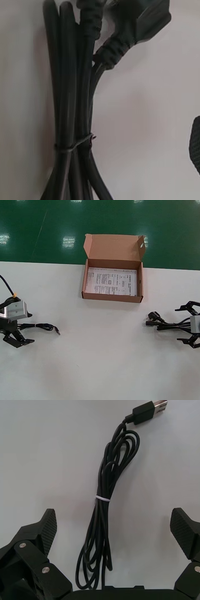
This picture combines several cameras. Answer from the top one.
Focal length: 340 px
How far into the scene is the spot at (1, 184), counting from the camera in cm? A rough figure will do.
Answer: 18
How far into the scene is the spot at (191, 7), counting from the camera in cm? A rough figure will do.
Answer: 25
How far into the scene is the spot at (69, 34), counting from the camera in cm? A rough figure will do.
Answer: 17
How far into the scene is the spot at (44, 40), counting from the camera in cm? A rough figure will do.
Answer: 20
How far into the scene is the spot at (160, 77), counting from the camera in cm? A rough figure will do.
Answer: 23
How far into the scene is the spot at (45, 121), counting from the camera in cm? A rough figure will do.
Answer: 20
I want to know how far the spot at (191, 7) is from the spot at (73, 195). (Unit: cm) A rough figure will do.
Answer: 16
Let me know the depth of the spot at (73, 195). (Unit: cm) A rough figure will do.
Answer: 17
